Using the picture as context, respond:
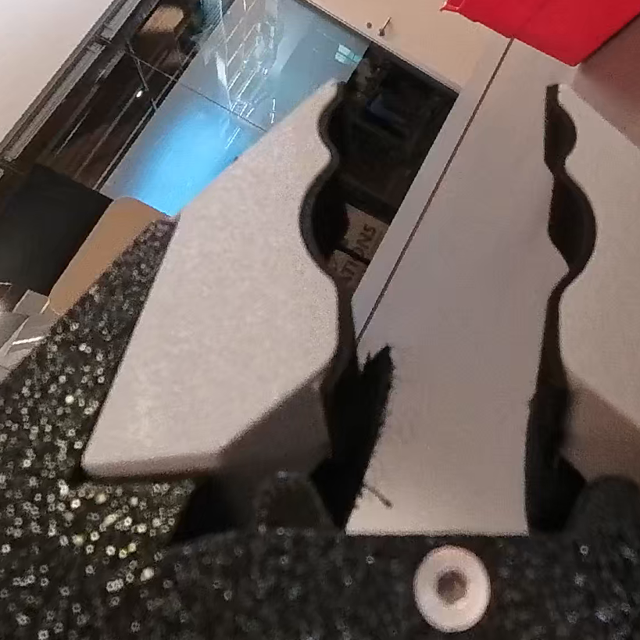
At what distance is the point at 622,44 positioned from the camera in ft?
1.070

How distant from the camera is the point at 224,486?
0.073 m

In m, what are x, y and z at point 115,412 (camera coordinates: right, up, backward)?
(-0.020, -0.008, -0.077)

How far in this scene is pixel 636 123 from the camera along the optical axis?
0.268m

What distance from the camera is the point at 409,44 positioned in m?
4.168

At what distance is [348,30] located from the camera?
4114mm

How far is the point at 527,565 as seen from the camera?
2.19 inches

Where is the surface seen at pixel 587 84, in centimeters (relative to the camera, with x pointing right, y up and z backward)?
(17.1, 14.9, -35.8)

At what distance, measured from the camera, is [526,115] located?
1.485 ft

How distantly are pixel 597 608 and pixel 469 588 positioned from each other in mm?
10

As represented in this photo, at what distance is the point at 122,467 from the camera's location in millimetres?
73

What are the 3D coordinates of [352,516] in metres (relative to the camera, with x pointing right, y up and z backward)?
(0.026, -0.107, -0.416)

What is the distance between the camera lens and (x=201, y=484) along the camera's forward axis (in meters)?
0.071
